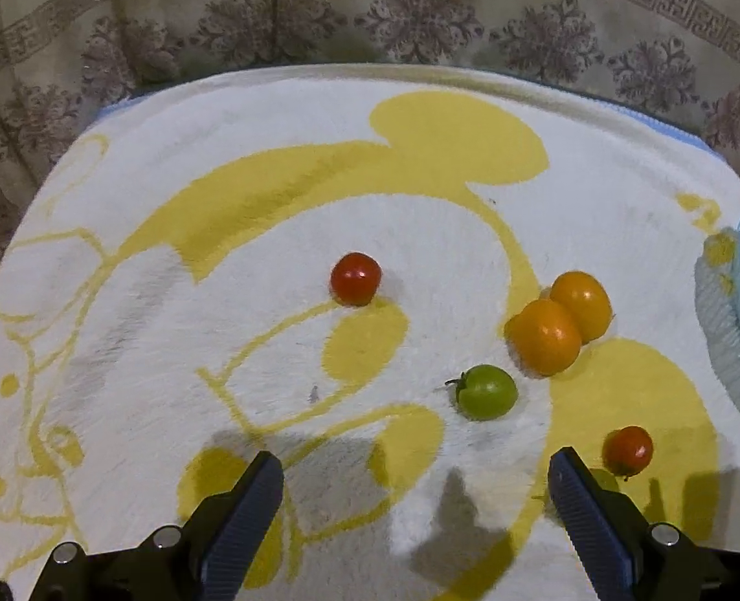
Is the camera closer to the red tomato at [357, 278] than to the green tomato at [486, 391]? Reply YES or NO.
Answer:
NO
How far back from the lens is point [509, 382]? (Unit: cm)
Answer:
18.9 cm
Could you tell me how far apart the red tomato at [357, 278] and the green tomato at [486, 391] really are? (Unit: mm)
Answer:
91 mm
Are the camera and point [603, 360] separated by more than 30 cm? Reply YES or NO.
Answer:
NO
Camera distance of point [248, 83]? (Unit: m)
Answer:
0.347 m
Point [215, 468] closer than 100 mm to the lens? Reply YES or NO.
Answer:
NO
